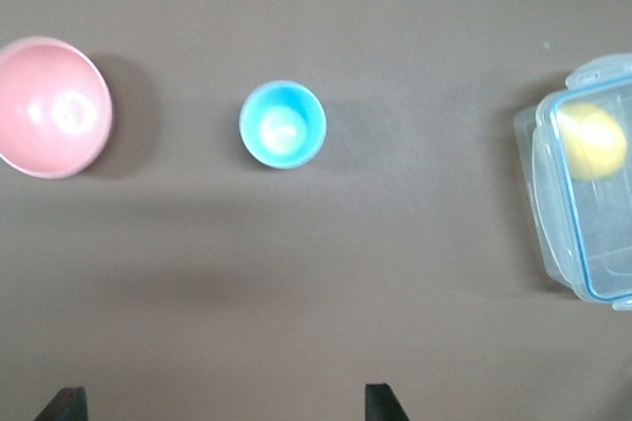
Before grasping, in my camera's picture, do I need to go up or down to point straight at the blue bowl located at 282,116?
=> up
How far does the hand have to reach forward to get level with the blue bowl located at 282,116? (in mm)
=> 355
By how much, and which way, is the blue bowl located at 282,116 off to the side of the gripper? (in mm) Use signs: + is right.
=> +39
